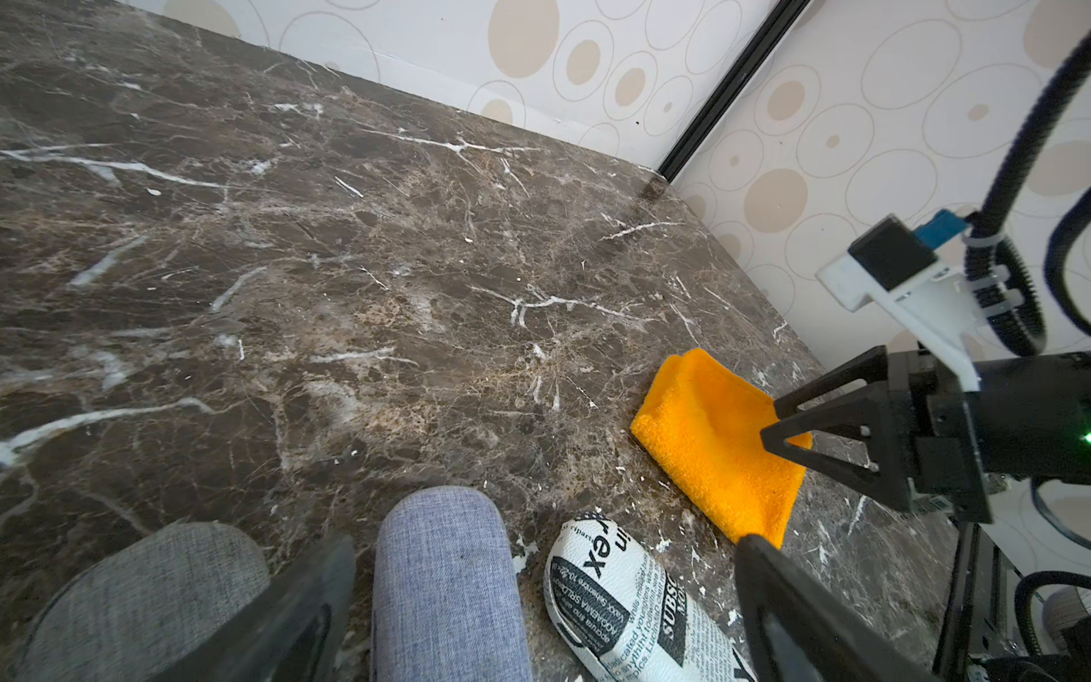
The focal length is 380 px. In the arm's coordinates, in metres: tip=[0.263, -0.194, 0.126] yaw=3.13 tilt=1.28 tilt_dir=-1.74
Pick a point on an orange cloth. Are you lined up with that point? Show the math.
Orange cloth: pixel (702, 418)
Going straight down, the gripper lands at: (443, 618)
Offset right in the picture ≈ 0.196 m
Offset up in the picture ≈ 0.147 m
Picture right, in the arm's axes = (cos(yaw), sin(yaw)) = (cos(3.13), sin(3.13)) = (-1.000, 0.012)
Picture up, in the arm's axes = (-sin(yaw), cos(yaw)) = (-0.012, -1.000)
Move = offset right × picture right + offset up × picture up = 0.196 × (-1.000, 0.012) + 0.147 × (-0.012, -1.000) = (-0.198, -0.145) m
New position = tip + move = (0.263, -0.194) + (-0.198, -0.145) = (0.065, -0.339) m
Distance to move = √((-0.198)² + (-0.145)²) = 0.245 m
Lined up (within 0.02 m)? 0.245 ≥ 0.02, so no
